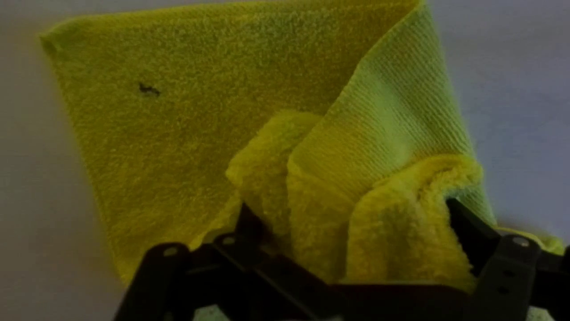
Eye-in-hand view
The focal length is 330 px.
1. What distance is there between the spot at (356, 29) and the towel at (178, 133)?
Best guess: 0.095 m.
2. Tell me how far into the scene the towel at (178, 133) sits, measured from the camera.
Depth: 0.159 m.
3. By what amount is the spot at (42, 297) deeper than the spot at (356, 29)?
0.062 m, approximately.
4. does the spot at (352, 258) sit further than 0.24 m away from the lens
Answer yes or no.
no
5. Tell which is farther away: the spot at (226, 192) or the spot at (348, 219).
The spot at (226, 192), it's more distant.
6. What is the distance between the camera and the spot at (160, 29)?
0.146 m.
